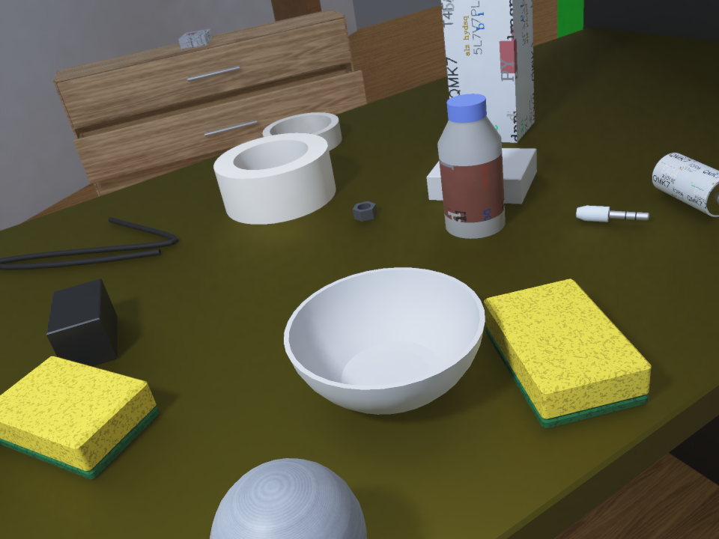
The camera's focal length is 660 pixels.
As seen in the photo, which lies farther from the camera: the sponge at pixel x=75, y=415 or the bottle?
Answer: bottle
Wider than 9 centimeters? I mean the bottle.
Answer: no
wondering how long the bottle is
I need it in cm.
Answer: 11.5
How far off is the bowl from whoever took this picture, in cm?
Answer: 43.6
